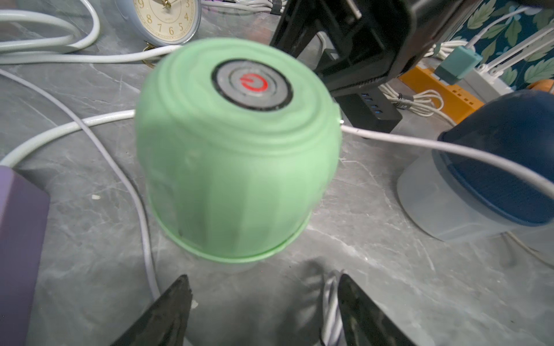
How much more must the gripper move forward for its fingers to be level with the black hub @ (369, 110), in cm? 18.8 centimetres
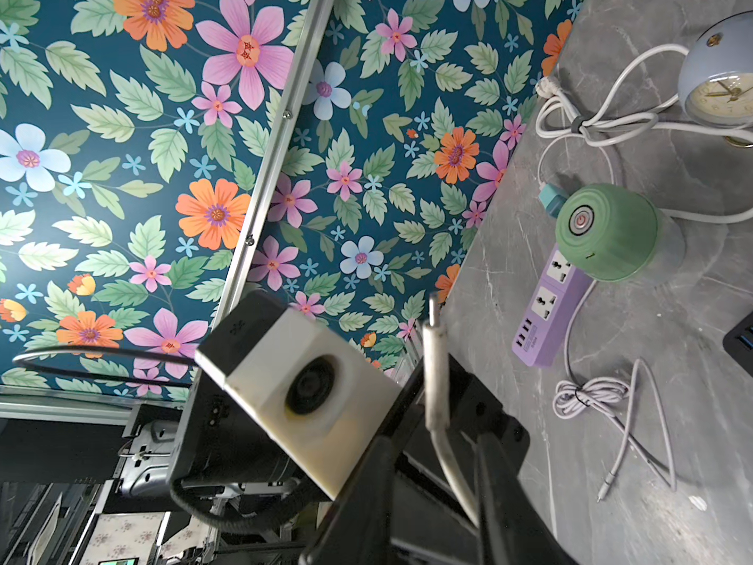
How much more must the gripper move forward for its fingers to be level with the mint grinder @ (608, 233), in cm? 23.4 centimetres
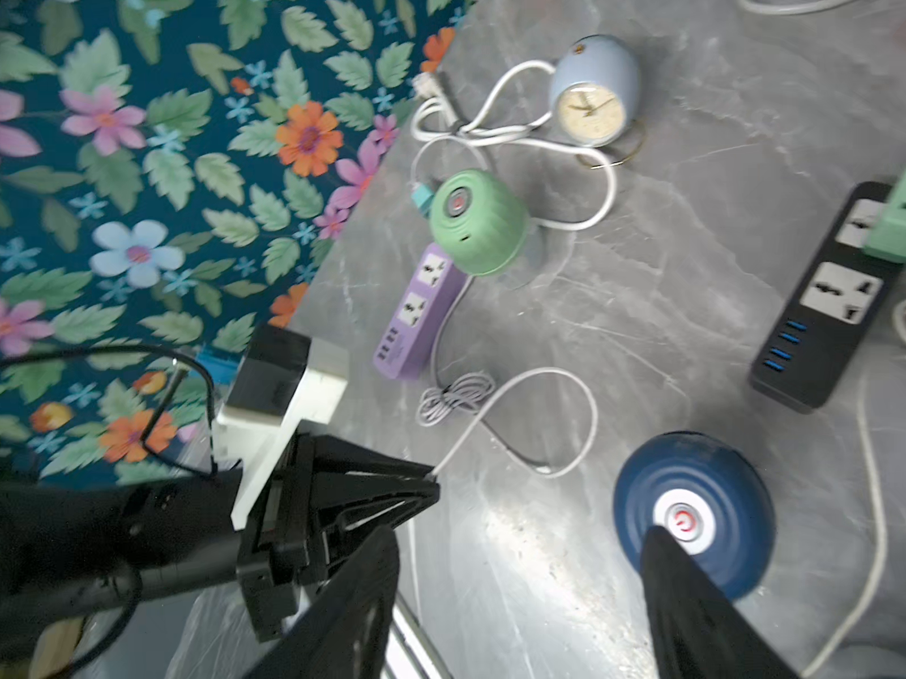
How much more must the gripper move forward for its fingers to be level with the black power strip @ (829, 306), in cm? 18.4 centimetres
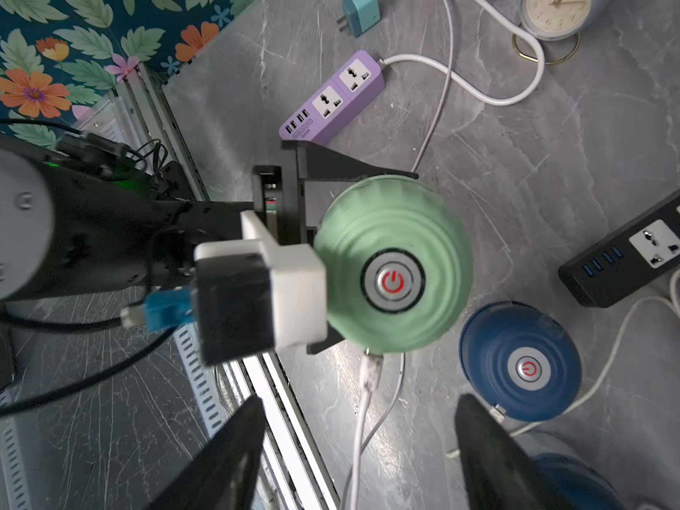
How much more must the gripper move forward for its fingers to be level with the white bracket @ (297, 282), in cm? 2.7 centimetres
